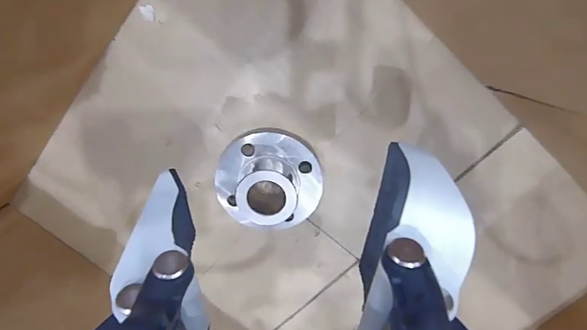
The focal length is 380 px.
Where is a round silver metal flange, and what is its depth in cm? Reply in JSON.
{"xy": [269, 189], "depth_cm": 18.9}
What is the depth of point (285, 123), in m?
0.196
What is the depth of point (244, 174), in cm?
19.1
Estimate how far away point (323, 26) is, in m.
0.178
